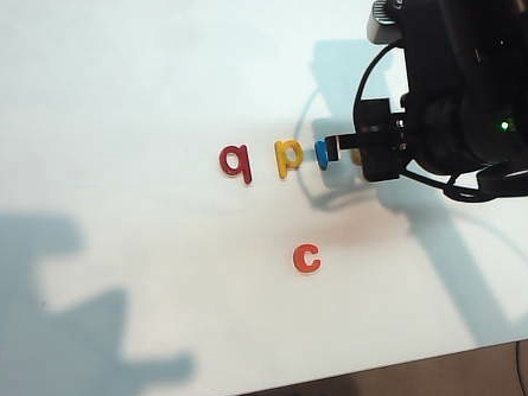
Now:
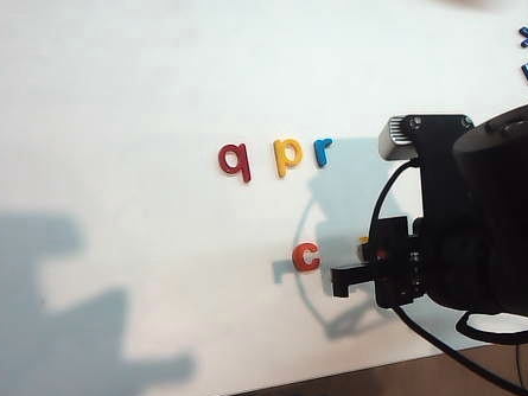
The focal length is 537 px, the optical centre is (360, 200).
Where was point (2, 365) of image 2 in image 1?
[2, 366]
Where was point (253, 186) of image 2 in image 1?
[254, 187]
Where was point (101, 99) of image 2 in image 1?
[101, 99]
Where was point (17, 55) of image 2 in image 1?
[17, 55]
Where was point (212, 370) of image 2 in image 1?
[214, 371]
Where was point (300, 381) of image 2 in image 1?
[301, 381]
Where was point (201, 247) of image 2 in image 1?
[201, 247]
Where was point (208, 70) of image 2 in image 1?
[208, 70]
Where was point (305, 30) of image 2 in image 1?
[306, 30]
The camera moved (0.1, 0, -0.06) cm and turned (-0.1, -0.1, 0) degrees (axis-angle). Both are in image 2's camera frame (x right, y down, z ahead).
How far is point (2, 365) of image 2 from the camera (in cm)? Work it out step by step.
Match in image 1: (2, 366)
Lens distortion: small
With the camera's turn undone = (2, 366) rotated by (0.1, 0.1, 0) degrees = (4, 365)
Disparity in x = 4 − 2 = 2 px, too small to triangulate
Estimated depth ≈ 35.1 cm
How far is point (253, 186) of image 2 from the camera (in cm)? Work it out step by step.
Match in image 1: (254, 187)
Lens distortion: small
With the camera's turn undone = (254, 187) rotated by (0.1, 0.1, 0) degrees = (255, 186)
Disparity in x = 255 − 253 = 2 px, too small to triangulate
Estimated depth ≈ 44.4 cm
